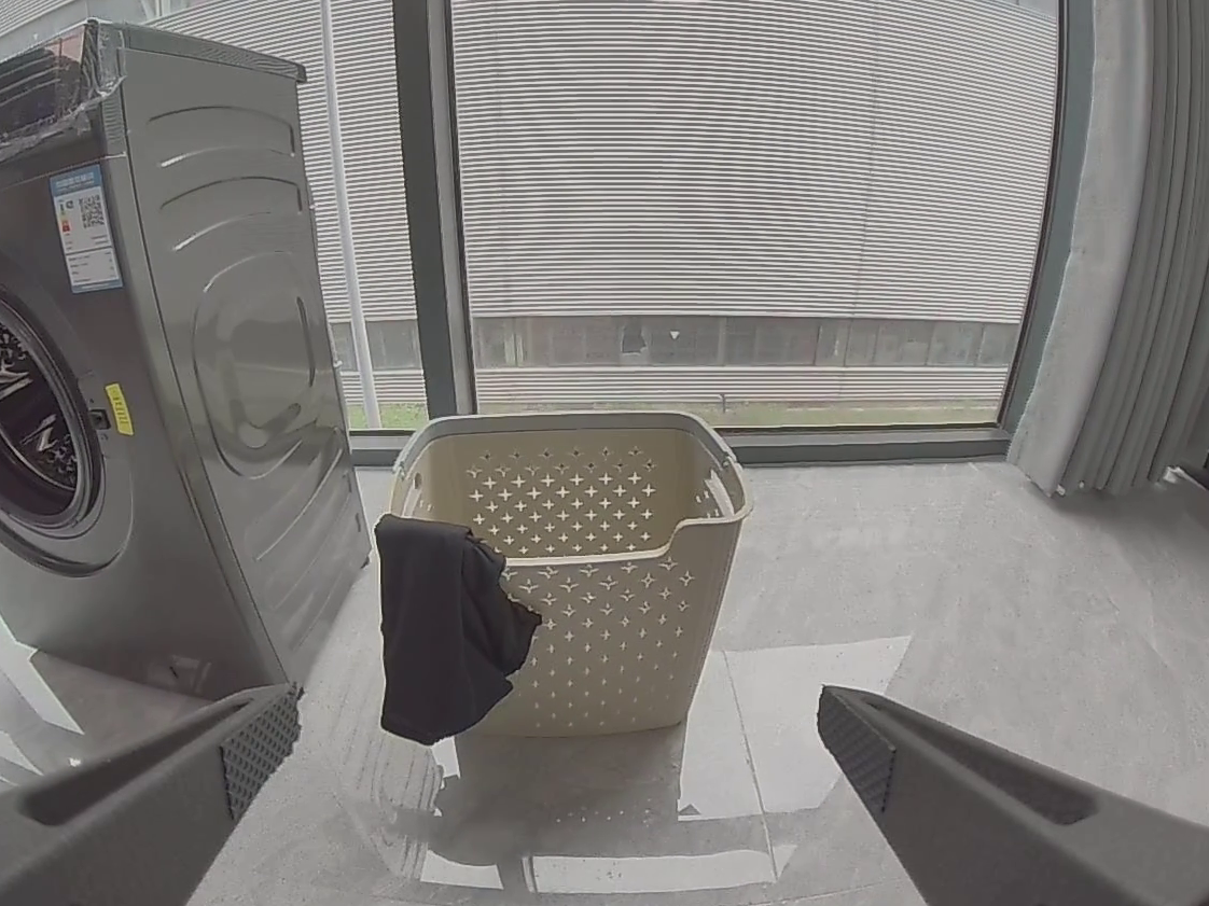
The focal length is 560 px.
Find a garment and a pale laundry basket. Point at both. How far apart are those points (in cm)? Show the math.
Garment: pixel (459, 632), depth: about 49.8 cm
Pale laundry basket: pixel (610, 517), depth: about 78.5 cm
Offset across the image: about 18.1 cm
Depth offset = 78.5 - 49.8 = 28.7 cm
Straight-line distance = sqrt(offset across the image^2 + depth offset^2) = sqrt(18.1^2 + 28.7^2) = 33.9 cm
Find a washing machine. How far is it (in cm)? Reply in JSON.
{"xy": [93, 374], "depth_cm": 46.5}
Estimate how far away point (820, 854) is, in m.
0.481
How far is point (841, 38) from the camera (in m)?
0.939
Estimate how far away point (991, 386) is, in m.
1.248
